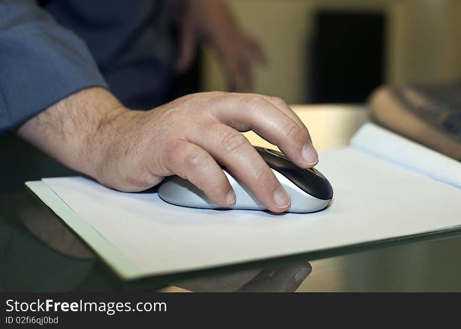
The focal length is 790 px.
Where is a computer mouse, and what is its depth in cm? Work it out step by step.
Position in the image: (282, 168)
Edge pixels: (158, 192), (329, 184)
Apparent span = √((329 − 158)² + (192 − 184)²) = 171 px
Actual span ≈ 11.3 cm
Depth = focal length × actual span ÷ apparent span = 790 × 11.3 ÷ 171 = 52.2 cm
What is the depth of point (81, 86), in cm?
61.5
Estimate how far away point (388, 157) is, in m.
0.645
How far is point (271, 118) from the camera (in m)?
0.518
